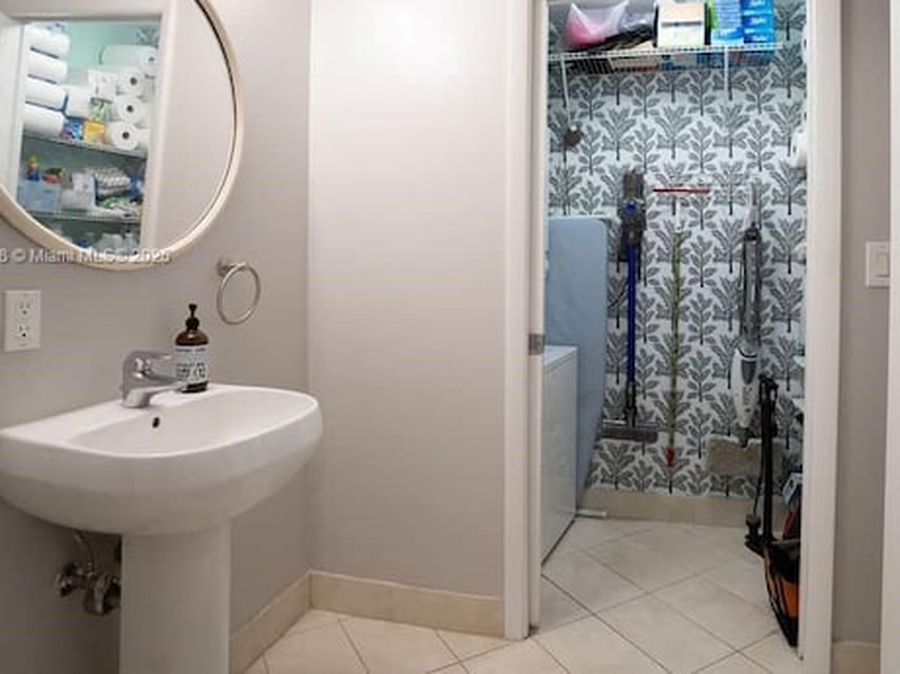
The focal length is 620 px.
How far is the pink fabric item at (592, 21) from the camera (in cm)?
270.5
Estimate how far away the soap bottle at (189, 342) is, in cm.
145.1
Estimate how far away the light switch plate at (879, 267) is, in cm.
174.8
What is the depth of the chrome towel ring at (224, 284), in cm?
174.2
